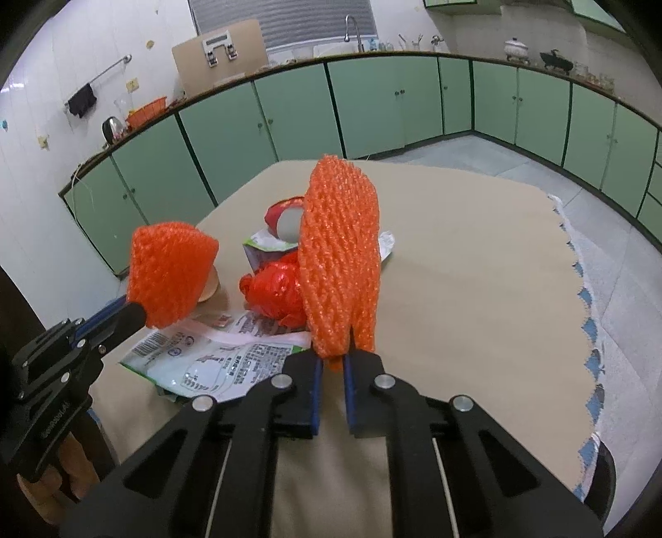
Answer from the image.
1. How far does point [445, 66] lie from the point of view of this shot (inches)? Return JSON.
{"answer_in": 52}
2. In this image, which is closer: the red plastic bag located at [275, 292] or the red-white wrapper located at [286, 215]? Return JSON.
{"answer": "red plastic bag"}
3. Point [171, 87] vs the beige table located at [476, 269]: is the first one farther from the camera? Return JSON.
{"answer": true}
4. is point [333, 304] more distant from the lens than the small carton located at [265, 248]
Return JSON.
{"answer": false}
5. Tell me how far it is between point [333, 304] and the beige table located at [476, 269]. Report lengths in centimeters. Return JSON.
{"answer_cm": 18}
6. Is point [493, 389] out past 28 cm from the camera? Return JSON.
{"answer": false}
